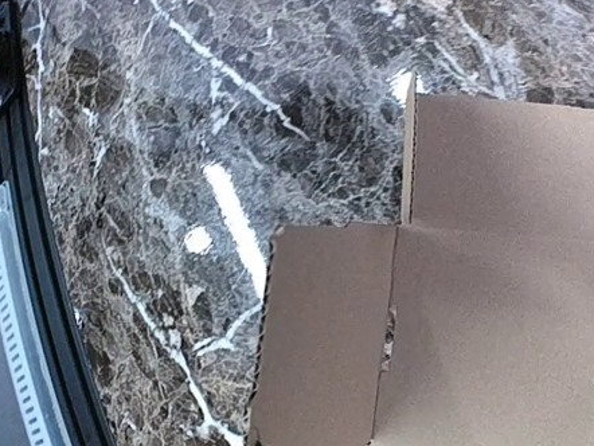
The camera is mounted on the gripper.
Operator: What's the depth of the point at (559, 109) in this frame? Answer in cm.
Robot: 20.5 centimetres
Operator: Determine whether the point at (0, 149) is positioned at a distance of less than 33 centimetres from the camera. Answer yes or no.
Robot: no
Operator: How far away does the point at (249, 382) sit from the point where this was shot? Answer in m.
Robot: 0.271 metres
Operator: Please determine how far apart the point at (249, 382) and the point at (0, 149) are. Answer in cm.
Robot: 40.4 centimetres
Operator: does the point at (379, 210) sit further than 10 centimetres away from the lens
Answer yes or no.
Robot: yes
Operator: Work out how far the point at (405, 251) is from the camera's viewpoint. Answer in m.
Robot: 0.222 metres
